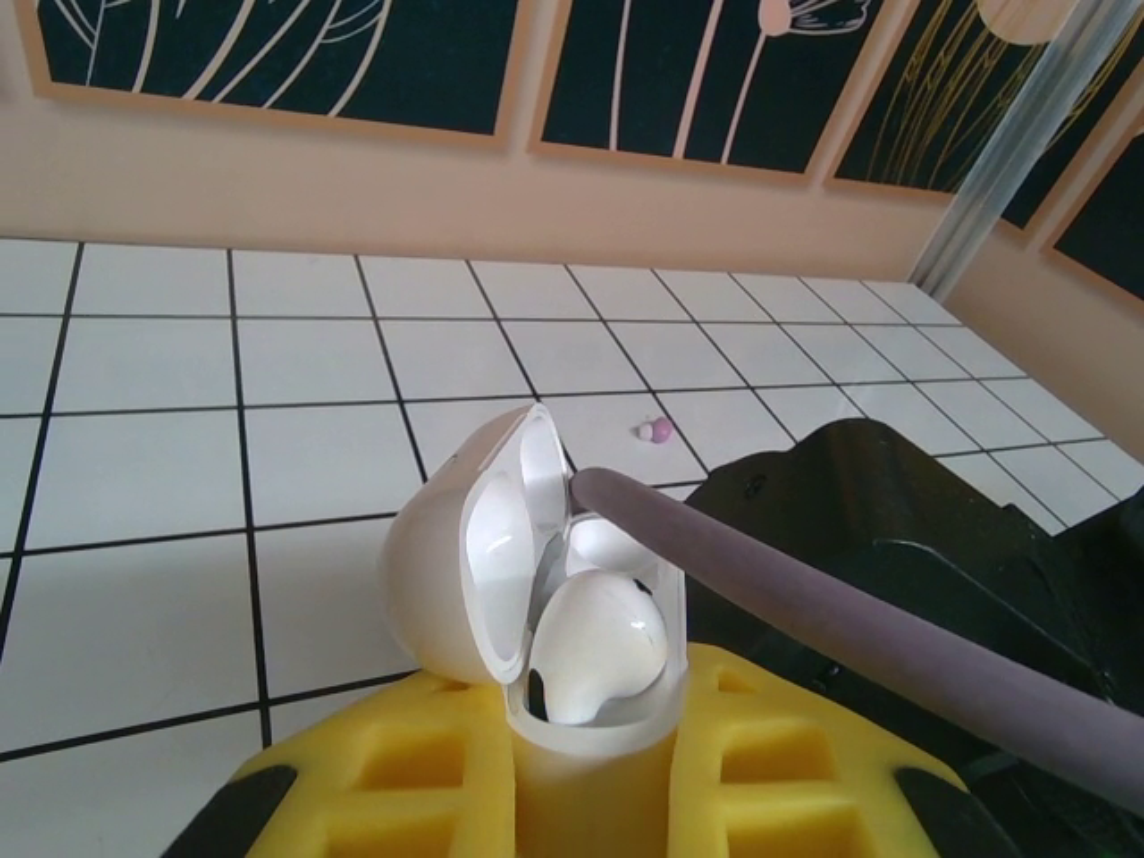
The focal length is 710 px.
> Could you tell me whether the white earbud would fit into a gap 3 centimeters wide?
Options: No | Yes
Yes
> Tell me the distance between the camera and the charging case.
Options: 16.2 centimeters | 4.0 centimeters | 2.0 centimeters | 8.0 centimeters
8.0 centimeters
